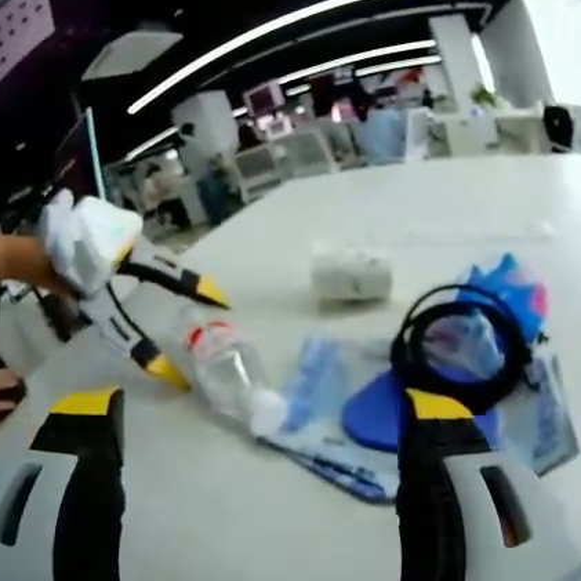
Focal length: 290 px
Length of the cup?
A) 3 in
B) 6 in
A
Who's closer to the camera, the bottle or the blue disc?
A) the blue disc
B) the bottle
A
